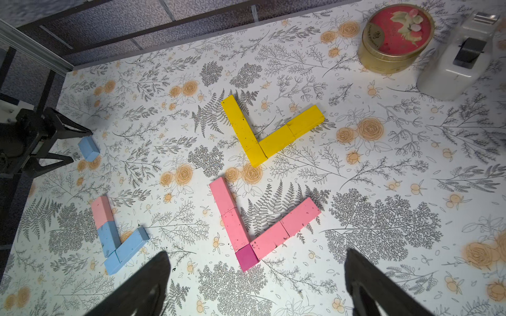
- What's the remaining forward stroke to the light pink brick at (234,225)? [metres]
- 0.163 metres
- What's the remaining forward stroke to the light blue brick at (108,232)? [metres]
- 0.199 metres
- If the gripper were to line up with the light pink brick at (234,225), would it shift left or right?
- left
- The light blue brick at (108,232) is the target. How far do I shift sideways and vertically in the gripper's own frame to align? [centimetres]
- left 30.6 centimetres; down 20.0 centimetres
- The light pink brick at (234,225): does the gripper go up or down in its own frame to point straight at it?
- down
